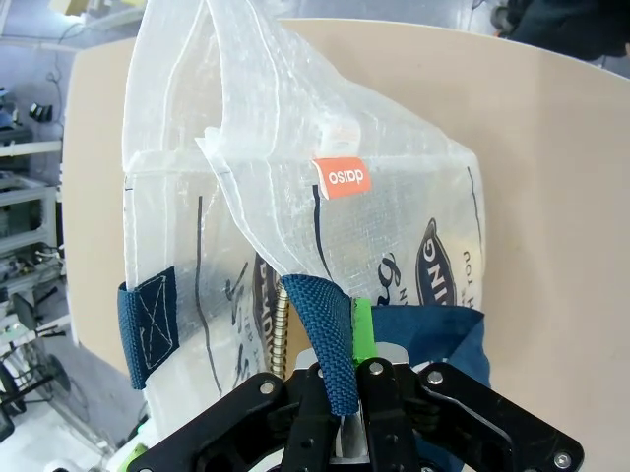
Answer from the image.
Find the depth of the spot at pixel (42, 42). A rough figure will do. 68 in
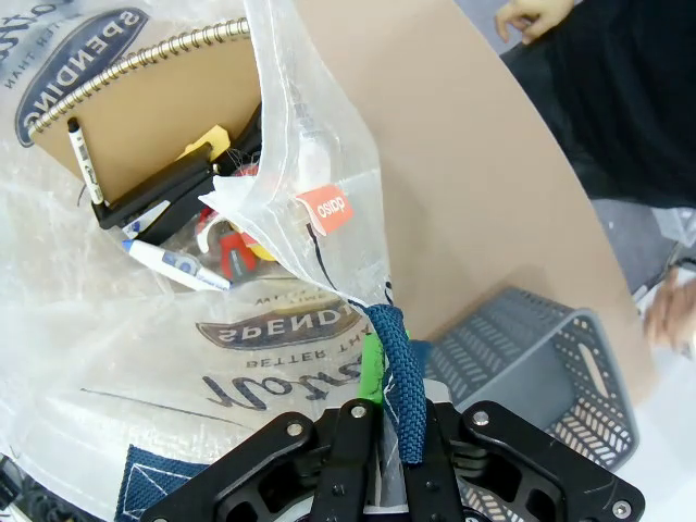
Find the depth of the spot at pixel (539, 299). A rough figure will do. 13 in
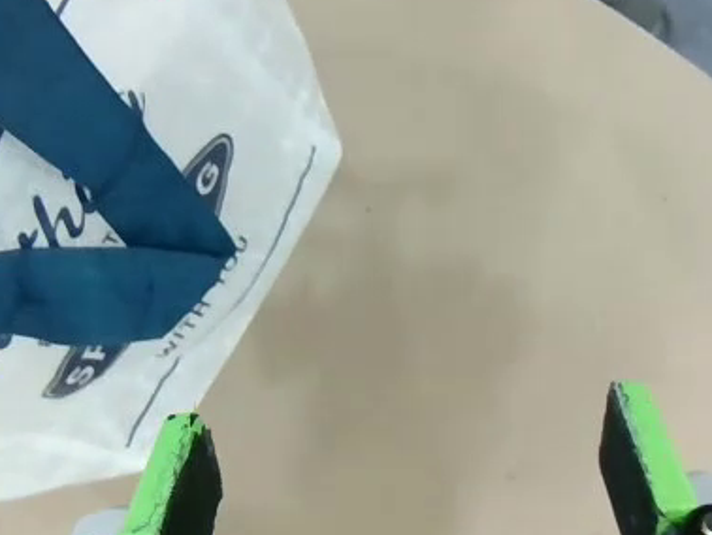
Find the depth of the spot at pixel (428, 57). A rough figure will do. 17 in
